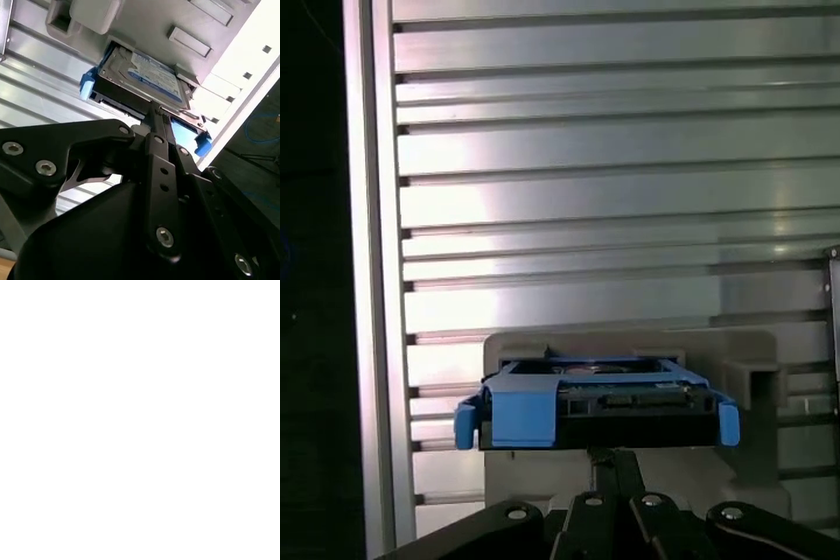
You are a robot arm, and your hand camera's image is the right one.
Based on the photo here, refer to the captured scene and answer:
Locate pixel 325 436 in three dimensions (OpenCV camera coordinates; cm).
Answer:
(-57.8, 38.7, 115.9)

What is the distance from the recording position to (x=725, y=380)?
1.073 feet

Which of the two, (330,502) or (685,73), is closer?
(685,73)

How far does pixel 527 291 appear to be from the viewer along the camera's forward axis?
351mm

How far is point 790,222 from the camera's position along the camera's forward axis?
345mm

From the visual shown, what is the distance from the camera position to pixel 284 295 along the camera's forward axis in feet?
3.89

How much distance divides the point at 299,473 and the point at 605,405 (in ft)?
4.08

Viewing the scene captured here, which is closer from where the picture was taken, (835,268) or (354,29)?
(835,268)

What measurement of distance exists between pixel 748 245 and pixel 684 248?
5.0cm

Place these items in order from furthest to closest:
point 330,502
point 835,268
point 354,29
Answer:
point 330,502 → point 354,29 → point 835,268

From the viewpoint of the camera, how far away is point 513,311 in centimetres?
35.0

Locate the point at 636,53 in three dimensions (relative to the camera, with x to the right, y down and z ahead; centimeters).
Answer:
(5.9, -17.6, 35.4)

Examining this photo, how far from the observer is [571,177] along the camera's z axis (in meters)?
0.35

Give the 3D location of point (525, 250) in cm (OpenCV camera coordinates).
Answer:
(-2.6, -2.2, 35.2)

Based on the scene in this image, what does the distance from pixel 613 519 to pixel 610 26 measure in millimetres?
359

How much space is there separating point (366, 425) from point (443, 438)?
0.06m

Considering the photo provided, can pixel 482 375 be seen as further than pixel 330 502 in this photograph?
No

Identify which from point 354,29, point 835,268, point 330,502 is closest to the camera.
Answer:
point 835,268

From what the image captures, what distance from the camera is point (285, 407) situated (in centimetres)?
116.9

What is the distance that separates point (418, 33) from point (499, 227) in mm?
164

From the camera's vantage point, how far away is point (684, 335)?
340mm

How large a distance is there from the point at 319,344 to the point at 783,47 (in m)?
1.18

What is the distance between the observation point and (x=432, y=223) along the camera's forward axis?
35.5cm
